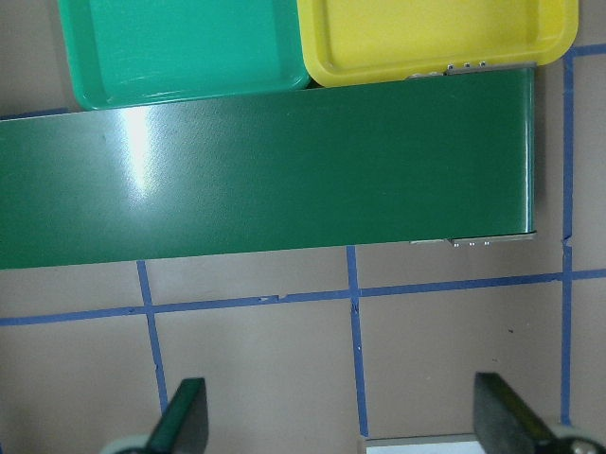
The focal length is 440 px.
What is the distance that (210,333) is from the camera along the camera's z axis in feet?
1.75

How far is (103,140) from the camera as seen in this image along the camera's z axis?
1.383ft

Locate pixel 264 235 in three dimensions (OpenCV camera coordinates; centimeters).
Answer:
(-3.9, 0.8, 43.0)

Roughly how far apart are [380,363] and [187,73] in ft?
1.31

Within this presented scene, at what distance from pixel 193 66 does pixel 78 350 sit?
1.224 feet

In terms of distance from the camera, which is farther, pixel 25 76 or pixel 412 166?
pixel 25 76

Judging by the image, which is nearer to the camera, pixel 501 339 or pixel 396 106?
pixel 396 106

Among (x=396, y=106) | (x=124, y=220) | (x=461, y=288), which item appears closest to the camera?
(x=396, y=106)

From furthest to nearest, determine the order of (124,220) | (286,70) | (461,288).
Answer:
(461,288) > (286,70) > (124,220)

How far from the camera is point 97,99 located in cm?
47.1

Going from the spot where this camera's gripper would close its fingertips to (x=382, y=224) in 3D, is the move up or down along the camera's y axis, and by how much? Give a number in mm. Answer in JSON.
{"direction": "up", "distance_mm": 60}

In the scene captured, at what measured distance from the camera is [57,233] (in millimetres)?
438

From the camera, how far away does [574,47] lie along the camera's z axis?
449 millimetres

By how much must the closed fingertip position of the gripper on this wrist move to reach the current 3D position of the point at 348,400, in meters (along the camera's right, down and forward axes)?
(0.042, 0.155, 0.380)

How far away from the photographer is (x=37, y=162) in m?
0.43

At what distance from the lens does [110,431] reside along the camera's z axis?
1.866 feet

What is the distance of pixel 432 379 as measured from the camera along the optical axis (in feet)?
1.73

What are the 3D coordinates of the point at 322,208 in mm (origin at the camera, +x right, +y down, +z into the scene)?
(17, -18, 423)

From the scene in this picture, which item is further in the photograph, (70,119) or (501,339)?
(501,339)

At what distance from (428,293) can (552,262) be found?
5.55 inches

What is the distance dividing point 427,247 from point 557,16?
0.26m

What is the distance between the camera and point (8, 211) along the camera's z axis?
0.43m

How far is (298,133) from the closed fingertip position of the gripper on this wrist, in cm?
29.1

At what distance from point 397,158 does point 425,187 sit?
1.52 inches

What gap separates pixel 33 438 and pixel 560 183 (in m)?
0.72

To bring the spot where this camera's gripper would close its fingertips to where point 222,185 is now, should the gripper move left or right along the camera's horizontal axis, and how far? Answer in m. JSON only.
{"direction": "left", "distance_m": 0.092}

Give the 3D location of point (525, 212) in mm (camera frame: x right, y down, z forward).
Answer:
(207, -14, 413)
